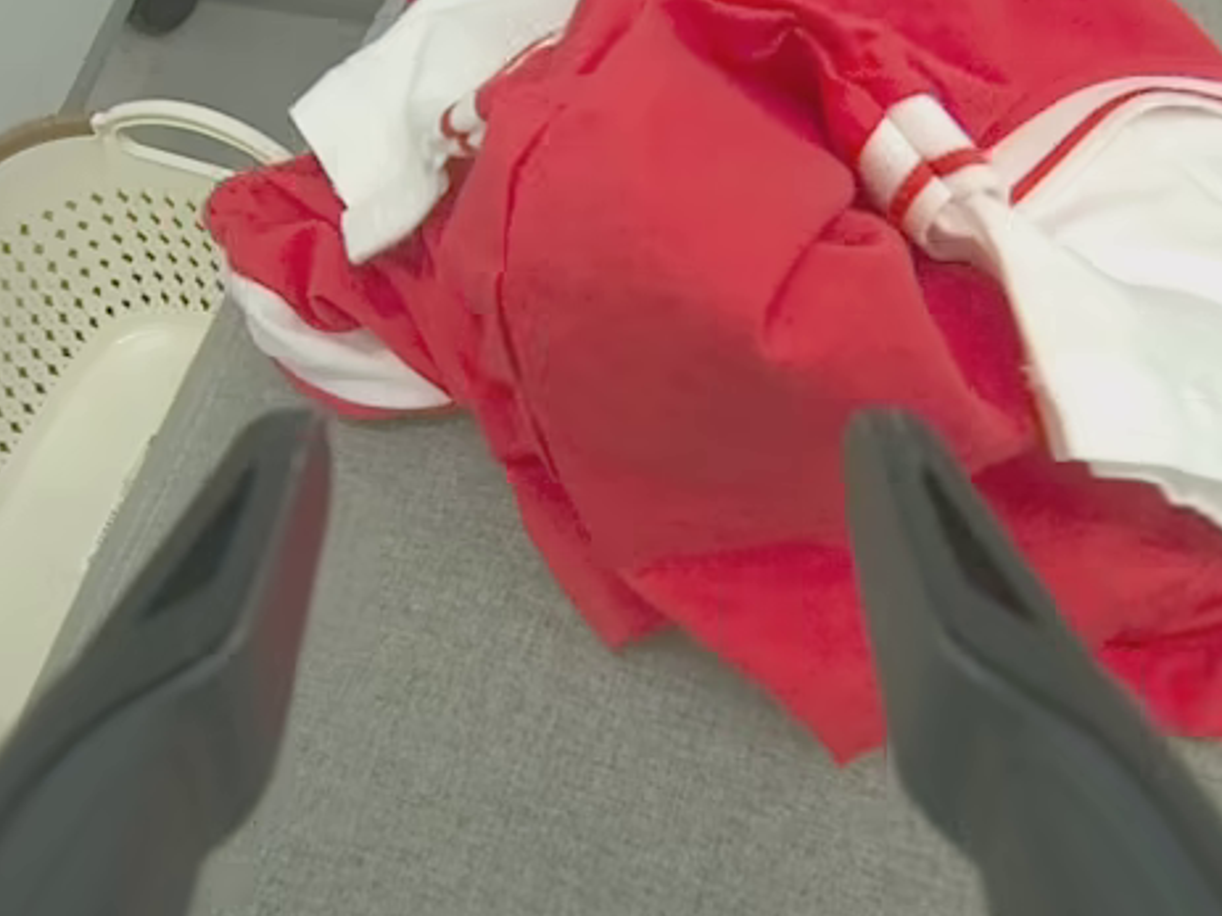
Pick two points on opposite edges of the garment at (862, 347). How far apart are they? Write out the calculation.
Physical size ≈ 19.4 cm
Edge pixels: (594, 623), (1184, 18)
Apparent size = √((1184 - 594)² + (623 - 18)²) = 845 px
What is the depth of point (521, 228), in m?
0.197
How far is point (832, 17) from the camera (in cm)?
21.5
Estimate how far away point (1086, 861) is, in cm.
6.7
